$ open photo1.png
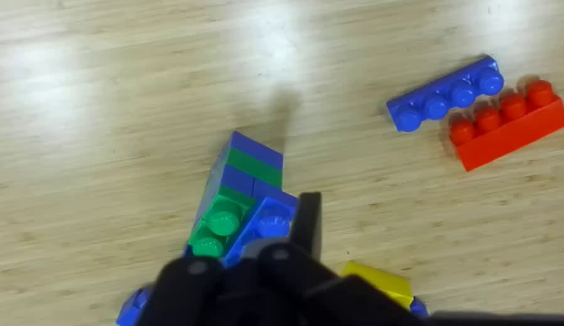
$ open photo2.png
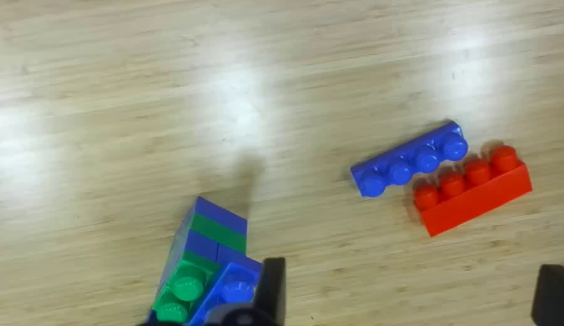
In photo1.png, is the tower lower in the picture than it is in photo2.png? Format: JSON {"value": "no"}
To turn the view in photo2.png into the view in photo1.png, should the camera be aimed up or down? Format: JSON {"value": "down"}
